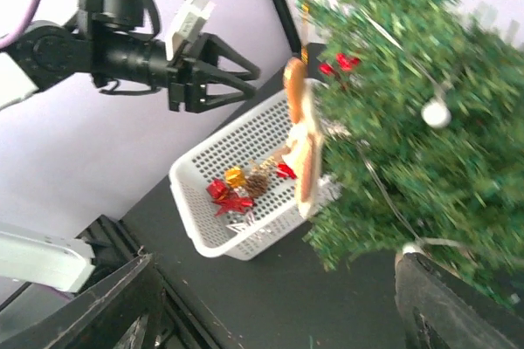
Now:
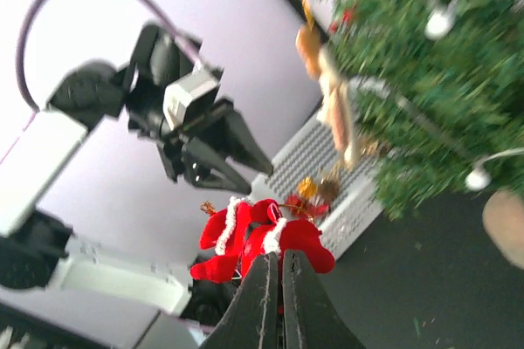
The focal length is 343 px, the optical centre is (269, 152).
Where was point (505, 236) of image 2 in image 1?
hidden
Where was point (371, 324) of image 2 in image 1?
[269, 331]
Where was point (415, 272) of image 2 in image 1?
[320, 290]
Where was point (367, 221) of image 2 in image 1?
[287, 228]
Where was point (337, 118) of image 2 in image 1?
[306, 169]
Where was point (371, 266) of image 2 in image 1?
[281, 274]
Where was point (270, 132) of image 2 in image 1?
hidden
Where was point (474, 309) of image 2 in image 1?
[364, 337]
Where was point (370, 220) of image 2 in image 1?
[291, 228]
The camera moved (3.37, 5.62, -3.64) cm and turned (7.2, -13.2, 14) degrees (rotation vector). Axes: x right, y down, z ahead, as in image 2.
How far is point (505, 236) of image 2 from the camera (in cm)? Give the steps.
In image 1: hidden, so can't triangulate
Estimated depth ≈ 37.6 cm
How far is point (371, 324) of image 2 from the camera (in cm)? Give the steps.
In image 1: (269, 331)
Lens distortion: small
Without the rotation = (269, 331) rotated by (-7.2, 13.2, -14) degrees = (407, 383)
Disparity in y = 383 - 324 = 59 px
Pixels from centre = 383 - 152 = 231 px
Depth = (focal length × move down - pixels from centre × move ahead) / disparity = (343 × 5.62 - 231 × (-3.64)) / 59 = (1927.66 - (-840.84)) / 59 = 2768.5 / 59 = 46.9 cm
